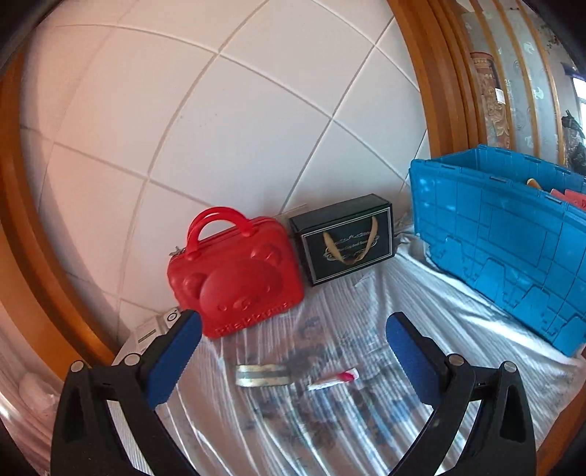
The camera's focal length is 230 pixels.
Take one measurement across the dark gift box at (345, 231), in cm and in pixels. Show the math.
Real size ~ 20.0 cm
Opposite edges: (336, 203), (358, 270)
Size in pixels = sqrt((358 - 336)**2 + (270 - 203)**2) = 71 px
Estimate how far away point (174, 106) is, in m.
0.467
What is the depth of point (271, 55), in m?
0.491
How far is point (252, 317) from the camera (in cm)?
51.5
